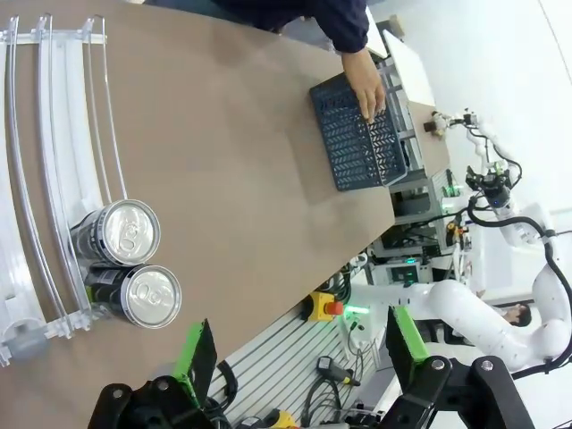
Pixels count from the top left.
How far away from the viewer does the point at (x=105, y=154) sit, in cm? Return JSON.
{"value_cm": 36.1}
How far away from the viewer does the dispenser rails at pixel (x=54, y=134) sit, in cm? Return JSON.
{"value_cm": 30.1}
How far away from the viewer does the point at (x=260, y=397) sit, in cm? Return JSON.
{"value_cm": 70.2}
